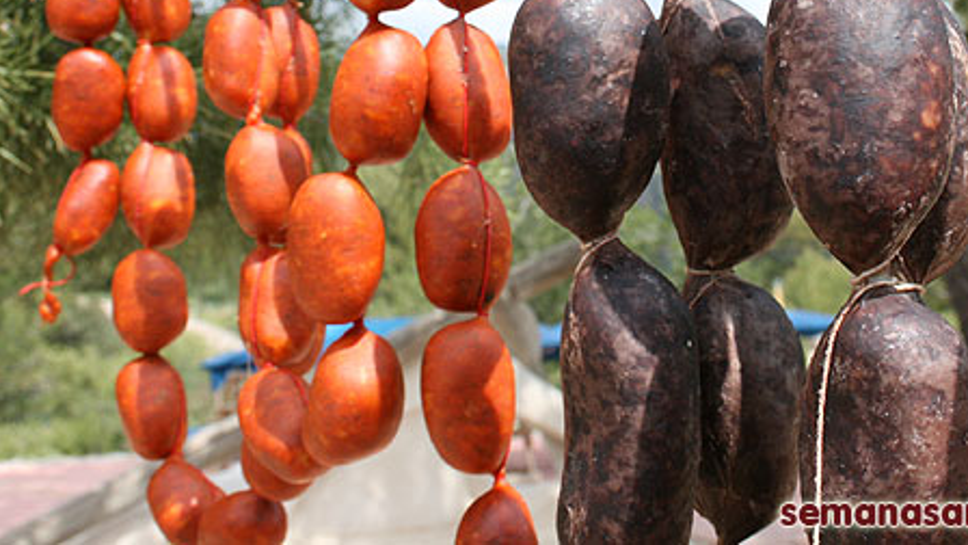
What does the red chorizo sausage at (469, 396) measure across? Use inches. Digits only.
1.5
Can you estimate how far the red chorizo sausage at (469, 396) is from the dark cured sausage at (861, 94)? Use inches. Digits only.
9.0
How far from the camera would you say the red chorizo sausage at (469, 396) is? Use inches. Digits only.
27.4
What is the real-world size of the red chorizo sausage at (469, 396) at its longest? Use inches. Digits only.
2.4
